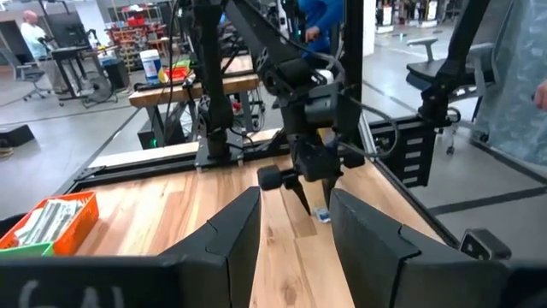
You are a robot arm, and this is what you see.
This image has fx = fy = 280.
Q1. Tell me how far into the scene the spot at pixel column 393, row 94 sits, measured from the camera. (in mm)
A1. 3354 millimeters from the camera.

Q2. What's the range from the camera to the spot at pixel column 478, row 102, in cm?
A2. Roughly 229.8 centimeters.

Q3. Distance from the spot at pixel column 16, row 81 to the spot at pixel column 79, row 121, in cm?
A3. Roughly 242.1 centimeters in a straight line.

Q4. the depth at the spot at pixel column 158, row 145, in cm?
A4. Its depth is about 172.5 centimeters.

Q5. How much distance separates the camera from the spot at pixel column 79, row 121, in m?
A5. Roughly 4.045 meters from the viewpoint.

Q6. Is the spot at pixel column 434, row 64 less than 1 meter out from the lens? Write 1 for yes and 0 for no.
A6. 0

